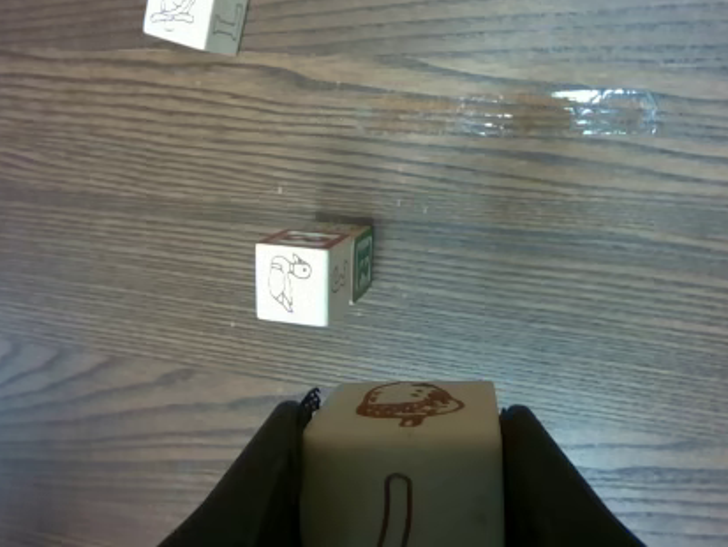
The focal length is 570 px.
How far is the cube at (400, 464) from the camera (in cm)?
7.5
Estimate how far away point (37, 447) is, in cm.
33.8
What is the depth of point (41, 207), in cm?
30.7
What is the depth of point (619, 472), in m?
0.269
